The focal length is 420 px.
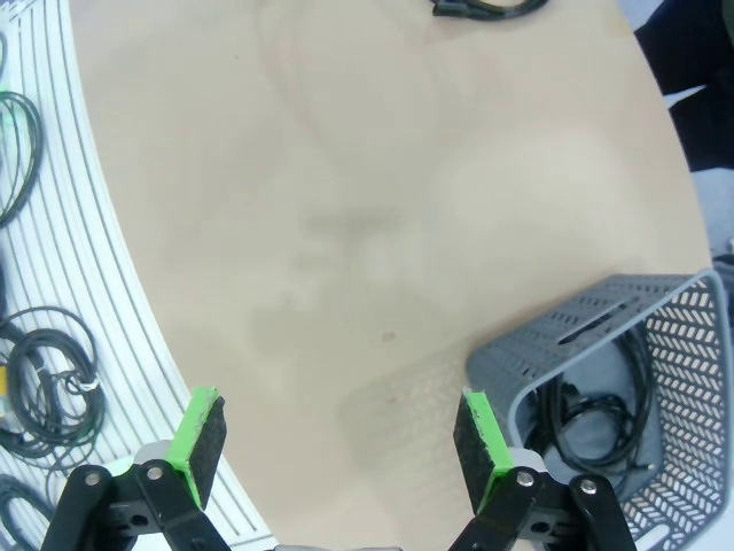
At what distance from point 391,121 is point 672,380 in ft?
1.283

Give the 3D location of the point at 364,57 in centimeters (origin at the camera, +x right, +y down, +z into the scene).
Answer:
(-0.3, -20.6, 34.1)

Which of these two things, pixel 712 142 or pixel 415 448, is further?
pixel 712 142

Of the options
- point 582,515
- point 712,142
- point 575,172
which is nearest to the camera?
point 582,515

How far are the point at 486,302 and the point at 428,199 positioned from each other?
4.21 inches

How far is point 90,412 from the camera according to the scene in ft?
1.556

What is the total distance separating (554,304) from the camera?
0.375m

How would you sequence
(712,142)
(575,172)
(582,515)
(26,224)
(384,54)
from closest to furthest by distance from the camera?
(582,515) → (384,54) → (575,172) → (26,224) → (712,142)

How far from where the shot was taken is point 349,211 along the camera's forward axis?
35.2 cm

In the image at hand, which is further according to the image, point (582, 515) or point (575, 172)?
point (575, 172)

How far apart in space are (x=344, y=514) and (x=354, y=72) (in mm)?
423

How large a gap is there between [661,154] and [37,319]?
0.842 m

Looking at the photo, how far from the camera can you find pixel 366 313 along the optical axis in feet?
1.184

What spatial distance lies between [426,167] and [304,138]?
0.357 feet

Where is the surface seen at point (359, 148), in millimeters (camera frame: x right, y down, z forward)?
(-7, -118, 348)

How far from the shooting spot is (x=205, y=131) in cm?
33.6

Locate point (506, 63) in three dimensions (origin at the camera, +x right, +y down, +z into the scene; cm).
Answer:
(13.5, -21.5, 35.1)

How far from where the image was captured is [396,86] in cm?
34.5

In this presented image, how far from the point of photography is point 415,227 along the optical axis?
0.358 meters

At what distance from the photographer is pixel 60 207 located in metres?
0.467

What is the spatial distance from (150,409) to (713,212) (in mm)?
1987

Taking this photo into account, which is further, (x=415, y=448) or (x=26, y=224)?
(x=26, y=224)

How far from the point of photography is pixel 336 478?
0.372 m
